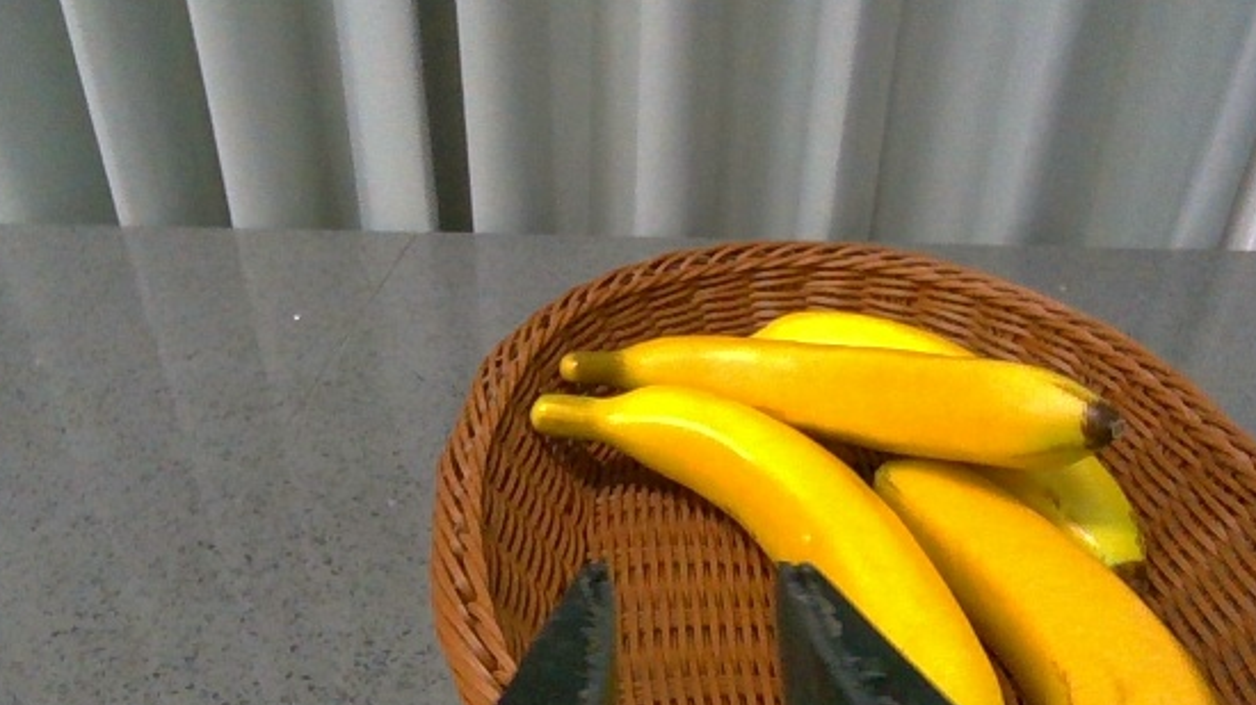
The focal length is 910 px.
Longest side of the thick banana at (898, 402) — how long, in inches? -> 7.5 inches
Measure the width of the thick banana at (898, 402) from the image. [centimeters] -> 3.2 centimeters
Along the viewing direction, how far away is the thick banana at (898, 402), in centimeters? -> 30.5 centimeters
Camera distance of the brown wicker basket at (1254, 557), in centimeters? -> 26.3 centimeters
